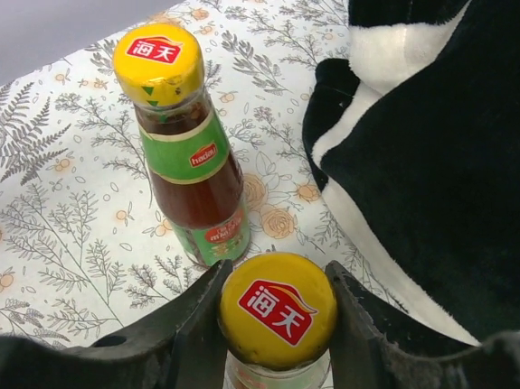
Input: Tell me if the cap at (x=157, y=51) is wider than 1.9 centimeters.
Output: yes
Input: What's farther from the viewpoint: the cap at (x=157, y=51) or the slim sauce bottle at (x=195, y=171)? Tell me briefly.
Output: The slim sauce bottle is deeper.
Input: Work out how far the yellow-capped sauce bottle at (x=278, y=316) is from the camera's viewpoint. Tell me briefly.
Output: It's roughly 10.2 centimeters from the lens.
